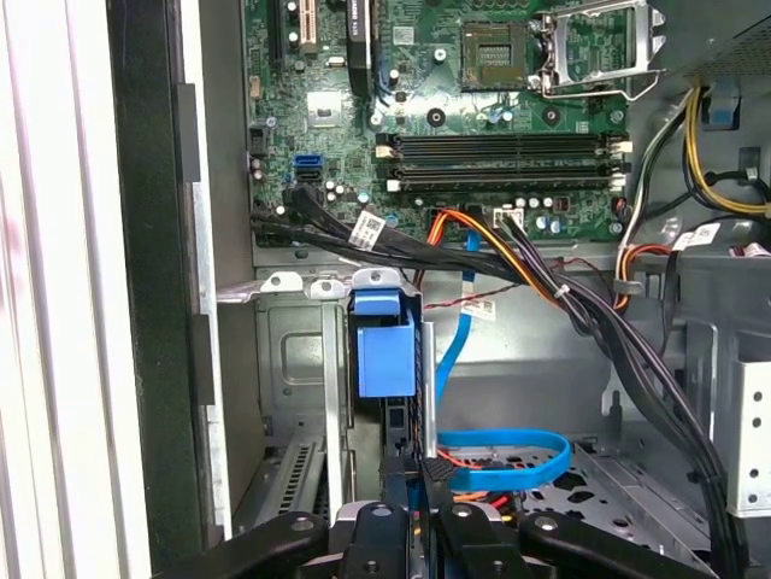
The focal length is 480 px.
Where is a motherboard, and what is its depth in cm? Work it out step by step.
Pixel: (405, 107)
Endpoints: (247, 120), (625, 120)
Span in the image = 625 - 247 = 378 px
Actual span ≈ 24.6 cm
Depth = focal length * actual span / span in the image = 480 * 24.6 / 378 = 31.2 cm
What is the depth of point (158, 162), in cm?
15.3
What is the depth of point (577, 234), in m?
0.318
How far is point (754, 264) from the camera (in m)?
0.206
